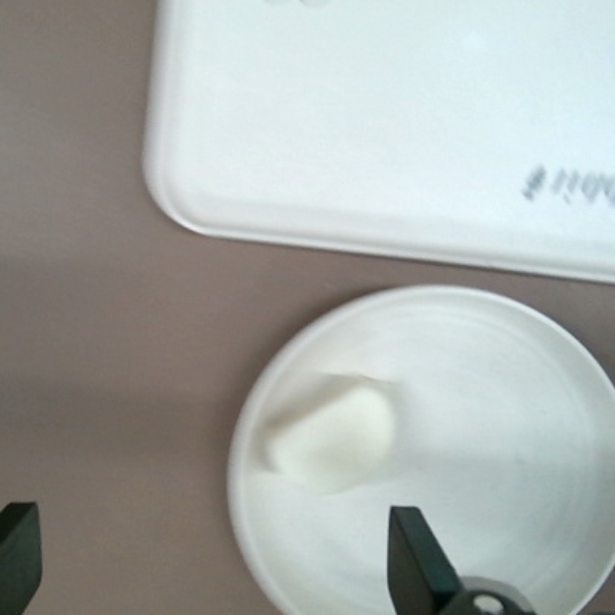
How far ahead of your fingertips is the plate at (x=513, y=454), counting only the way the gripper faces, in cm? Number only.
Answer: 14.9
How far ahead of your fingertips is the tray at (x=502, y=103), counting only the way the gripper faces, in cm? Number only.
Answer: 14.6
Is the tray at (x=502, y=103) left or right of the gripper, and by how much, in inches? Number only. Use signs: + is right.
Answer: 5.3
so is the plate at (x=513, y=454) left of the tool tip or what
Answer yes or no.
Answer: No.
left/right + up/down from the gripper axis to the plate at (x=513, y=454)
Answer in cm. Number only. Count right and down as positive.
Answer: 14.8, 2.5
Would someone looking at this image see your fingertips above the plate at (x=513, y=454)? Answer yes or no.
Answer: No.
